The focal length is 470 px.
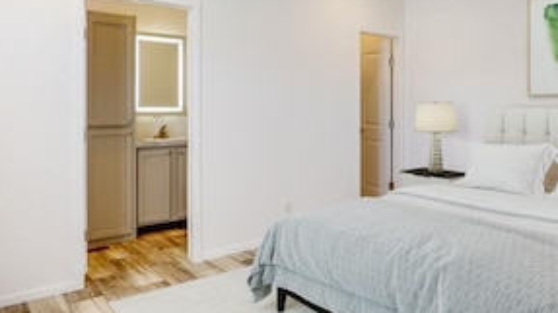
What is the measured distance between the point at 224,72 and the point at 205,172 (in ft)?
2.75

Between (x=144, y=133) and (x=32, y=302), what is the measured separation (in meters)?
2.34

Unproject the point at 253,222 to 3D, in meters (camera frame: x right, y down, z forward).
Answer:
(-0.16, 0.56, 4.38)

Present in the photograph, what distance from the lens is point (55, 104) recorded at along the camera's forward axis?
11.6 feet

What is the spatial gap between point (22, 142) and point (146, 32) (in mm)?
2259

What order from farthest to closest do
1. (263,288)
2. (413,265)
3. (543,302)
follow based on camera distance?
1. (263,288)
2. (413,265)
3. (543,302)

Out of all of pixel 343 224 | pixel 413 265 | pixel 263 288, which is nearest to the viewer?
pixel 413 265

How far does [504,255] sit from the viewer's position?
74.7 inches

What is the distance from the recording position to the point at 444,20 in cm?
462

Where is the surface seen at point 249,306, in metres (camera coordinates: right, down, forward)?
(-0.14, 0.94, 3.22)

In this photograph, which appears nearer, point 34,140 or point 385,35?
point 34,140

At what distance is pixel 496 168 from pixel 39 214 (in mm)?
3174

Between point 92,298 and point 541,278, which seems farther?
point 92,298

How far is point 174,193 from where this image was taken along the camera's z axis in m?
5.27

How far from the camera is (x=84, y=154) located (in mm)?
3669

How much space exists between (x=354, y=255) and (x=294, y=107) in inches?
90.4

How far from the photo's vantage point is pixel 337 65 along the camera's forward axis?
15.3 ft

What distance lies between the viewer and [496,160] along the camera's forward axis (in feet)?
10.9

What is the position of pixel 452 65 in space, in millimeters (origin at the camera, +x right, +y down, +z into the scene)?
(1826, -956, 4601)

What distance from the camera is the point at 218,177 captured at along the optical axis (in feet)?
13.7

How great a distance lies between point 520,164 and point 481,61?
4.96 ft

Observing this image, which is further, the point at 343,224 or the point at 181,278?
the point at 181,278

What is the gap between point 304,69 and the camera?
4481mm
